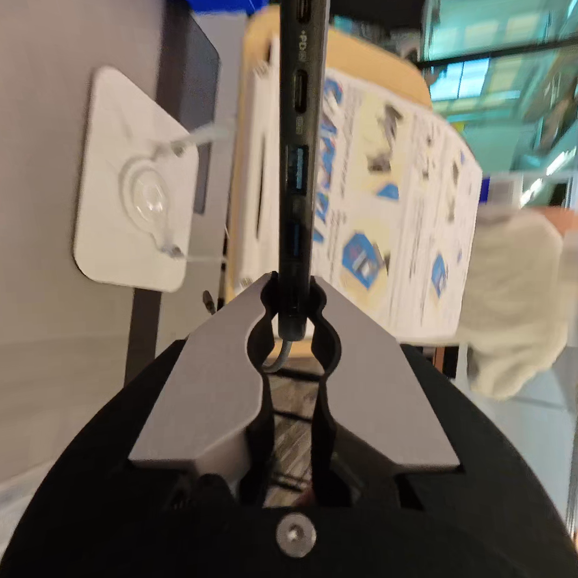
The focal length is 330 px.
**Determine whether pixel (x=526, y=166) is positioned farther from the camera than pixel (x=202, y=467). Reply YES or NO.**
YES

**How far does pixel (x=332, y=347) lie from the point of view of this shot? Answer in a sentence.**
Its depth is about 9.4 cm.

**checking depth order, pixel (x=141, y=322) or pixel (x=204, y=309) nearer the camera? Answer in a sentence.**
Pixel (x=141, y=322) is closest.

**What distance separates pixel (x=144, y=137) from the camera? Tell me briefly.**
About 40.8 cm from the camera.

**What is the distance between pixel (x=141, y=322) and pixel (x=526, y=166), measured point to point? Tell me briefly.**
About 600.4 cm apart.

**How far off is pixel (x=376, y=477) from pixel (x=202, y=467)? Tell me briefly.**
Around 3.4 cm, point to point.

